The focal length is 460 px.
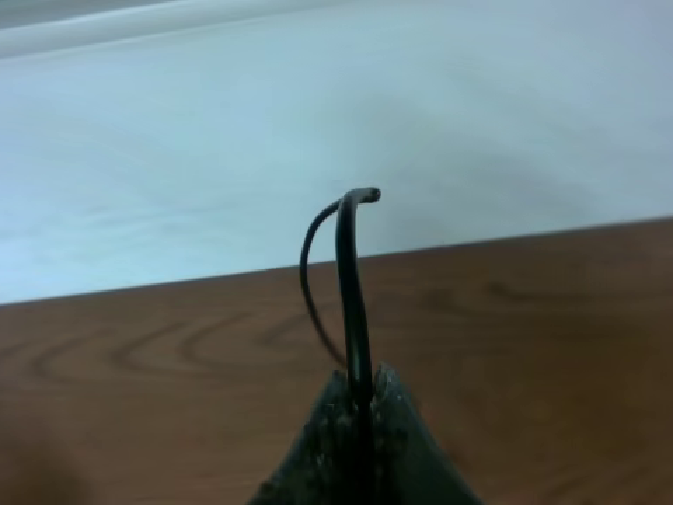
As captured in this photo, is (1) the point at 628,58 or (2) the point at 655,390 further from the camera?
(2) the point at 655,390

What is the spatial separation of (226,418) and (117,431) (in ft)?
0.44

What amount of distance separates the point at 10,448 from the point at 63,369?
0.333 ft

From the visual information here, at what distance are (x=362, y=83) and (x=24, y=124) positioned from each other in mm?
312

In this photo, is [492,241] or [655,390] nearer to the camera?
[655,390]

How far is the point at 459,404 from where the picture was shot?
51.3 cm

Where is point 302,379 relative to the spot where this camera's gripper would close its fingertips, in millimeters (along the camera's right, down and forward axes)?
(-44, 120, 460)

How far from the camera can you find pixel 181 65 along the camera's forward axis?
15.31 inches

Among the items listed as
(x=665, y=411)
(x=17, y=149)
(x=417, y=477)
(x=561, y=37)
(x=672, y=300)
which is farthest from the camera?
(x=672, y=300)

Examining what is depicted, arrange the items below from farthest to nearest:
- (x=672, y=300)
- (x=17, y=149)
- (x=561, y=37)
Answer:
1. (x=672, y=300)
2. (x=17, y=149)
3. (x=561, y=37)

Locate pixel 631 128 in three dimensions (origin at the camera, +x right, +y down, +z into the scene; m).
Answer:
(0.322, -0.135, 0.481)

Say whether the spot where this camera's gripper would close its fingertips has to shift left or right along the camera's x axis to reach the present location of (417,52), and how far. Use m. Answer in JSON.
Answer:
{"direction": "right", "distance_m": 0.068}

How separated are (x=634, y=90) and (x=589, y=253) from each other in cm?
23.1

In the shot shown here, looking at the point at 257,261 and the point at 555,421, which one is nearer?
the point at 555,421

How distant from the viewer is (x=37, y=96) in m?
0.40

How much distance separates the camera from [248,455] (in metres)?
0.51

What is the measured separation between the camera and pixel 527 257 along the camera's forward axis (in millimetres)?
608

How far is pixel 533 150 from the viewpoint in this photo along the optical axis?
497 millimetres

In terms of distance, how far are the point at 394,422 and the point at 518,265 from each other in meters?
0.58

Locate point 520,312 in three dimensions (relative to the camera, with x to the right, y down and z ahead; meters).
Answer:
(0.233, 0.075, 0.566)

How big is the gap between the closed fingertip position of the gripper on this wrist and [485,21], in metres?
0.38

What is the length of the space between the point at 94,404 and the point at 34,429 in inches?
2.95

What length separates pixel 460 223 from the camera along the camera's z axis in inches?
23.25

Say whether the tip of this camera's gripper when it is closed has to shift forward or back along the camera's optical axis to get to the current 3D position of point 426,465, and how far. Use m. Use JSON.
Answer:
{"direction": "back", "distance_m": 0.034}

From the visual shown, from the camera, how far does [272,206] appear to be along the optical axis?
53.8 centimetres

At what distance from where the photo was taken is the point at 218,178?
49.3 cm

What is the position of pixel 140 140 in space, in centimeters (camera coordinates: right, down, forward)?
(-19.0, -10.9, 44.7)
